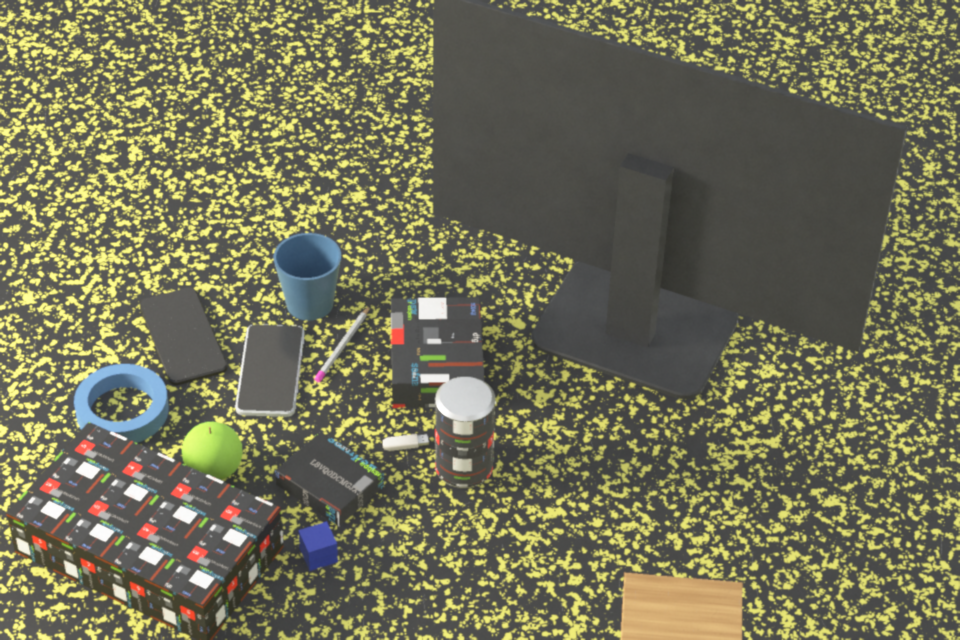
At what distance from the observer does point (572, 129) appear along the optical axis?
2.40 meters

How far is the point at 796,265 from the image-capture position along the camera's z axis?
2397mm

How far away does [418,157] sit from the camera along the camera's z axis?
2.80 meters

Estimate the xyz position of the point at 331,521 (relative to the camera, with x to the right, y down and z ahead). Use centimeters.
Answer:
(-16.6, 22.5, 236.8)

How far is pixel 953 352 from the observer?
2.57 meters

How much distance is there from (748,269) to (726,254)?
3.1cm

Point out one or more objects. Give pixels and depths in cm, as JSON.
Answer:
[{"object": "monitor", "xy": [657, 192], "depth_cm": 237.6}, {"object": "box", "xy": [433, 346], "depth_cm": 250.1}]

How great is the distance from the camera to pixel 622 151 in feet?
7.86

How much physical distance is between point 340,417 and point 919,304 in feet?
2.41

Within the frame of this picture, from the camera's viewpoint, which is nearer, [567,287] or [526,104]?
[526,104]

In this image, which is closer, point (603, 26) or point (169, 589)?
point (169, 589)

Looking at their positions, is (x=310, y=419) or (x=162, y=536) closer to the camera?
(x=162, y=536)

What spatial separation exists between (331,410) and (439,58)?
1.409 feet

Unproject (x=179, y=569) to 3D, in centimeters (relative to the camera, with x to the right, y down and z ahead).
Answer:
(-31.6, 26.2, 223.1)

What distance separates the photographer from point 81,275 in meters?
2.63

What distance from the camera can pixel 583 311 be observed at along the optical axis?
2.59 meters

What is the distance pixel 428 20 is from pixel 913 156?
2.318ft

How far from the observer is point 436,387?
2467 millimetres
